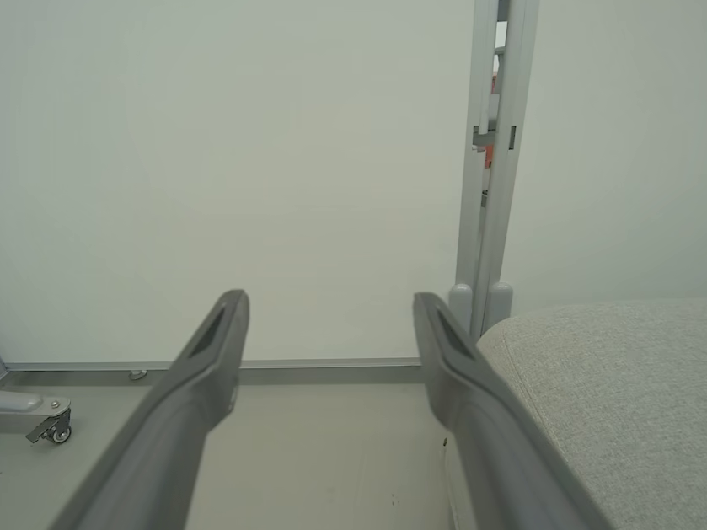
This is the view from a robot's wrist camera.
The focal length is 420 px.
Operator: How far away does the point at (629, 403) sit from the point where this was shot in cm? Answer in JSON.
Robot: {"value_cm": 31.3}
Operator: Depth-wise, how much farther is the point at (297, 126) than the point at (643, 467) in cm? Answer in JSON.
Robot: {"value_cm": 33.8}
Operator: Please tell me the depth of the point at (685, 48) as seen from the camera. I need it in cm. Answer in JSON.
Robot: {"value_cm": 56.9}
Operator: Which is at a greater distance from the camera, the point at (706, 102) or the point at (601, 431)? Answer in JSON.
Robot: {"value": "point at (706, 102)"}
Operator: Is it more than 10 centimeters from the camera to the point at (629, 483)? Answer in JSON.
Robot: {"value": true}
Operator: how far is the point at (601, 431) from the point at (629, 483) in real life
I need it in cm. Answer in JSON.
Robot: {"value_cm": 4.2}
